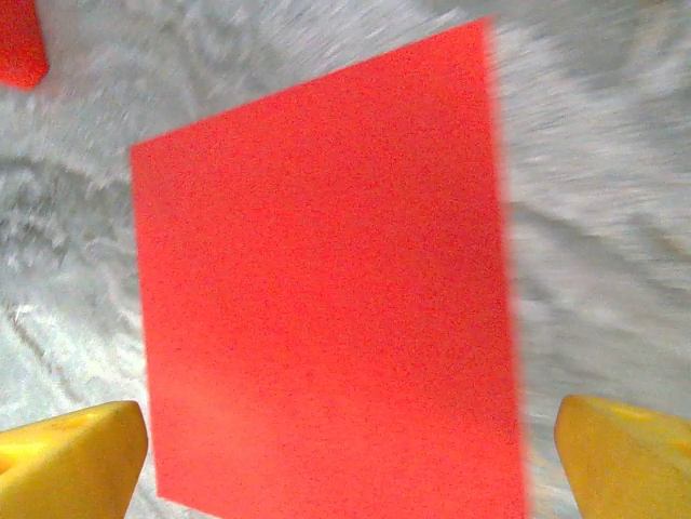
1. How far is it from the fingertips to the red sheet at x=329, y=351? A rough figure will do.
The red sheet at x=329, y=351 is 8 centimeters away.
